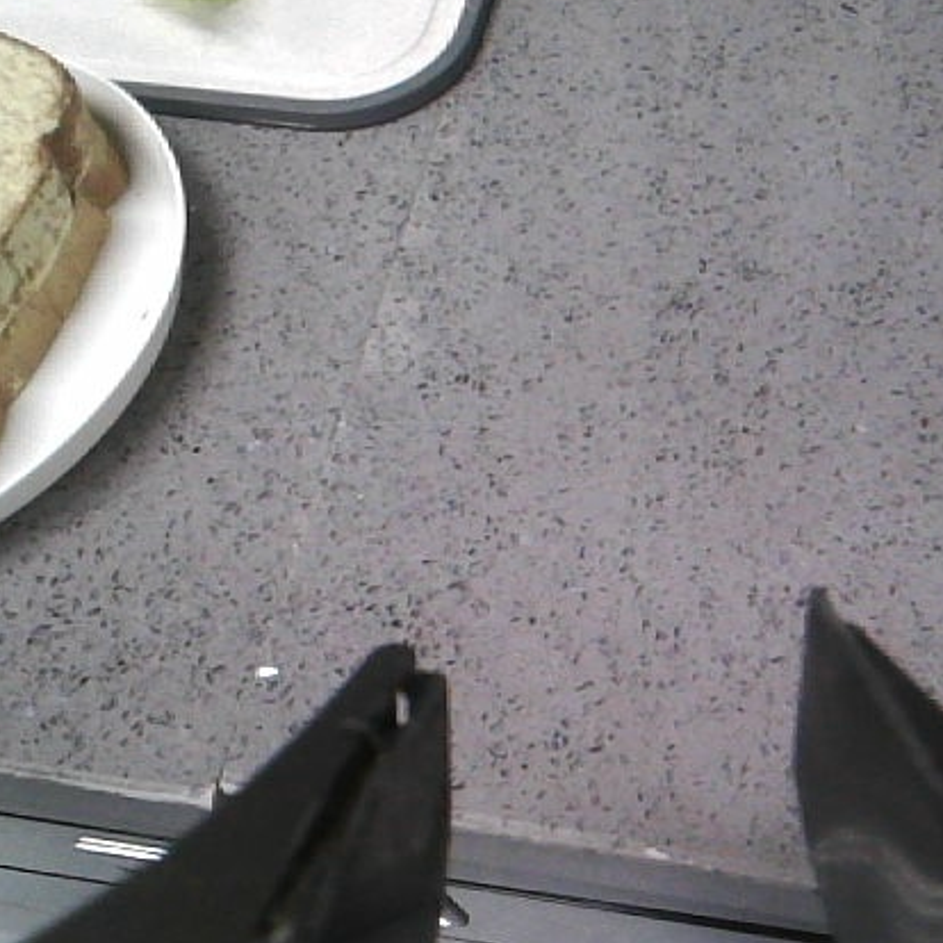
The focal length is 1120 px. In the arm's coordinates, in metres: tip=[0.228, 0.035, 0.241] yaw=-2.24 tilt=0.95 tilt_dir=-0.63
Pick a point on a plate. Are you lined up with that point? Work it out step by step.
Plate: pixel (96, 363)
Going straight down, the gripper lands at: (661, 940)
Gap right in the image ~ -0.142 m
Gap up in the image ~ 0.138 m
Image right, in the arm's axes = (cos(yaw), sin(yaw)) = (cos(-2.24), sin(-2.24)) = (-0.620, -0.784)
Image up, in the arm's axes = (-sin(yaw), cos(yaw)) = (0.784, -0.620)
Move = gap right * image right + gap up * image up = -0.142 * (-0.620, -0.784) + 0.138 * (0.784, -0.620) = (0.196, 0.026) m
Goal = tip + move = (0.228, 0.035) + (0.196, 0.026) = (0.424, 0.061) m
Length of the move = sqrt(0.196**2 + 0.026**2) = 0.198 m
Lined up (within 0.02 m)? 0.198 >= 0.02, so no
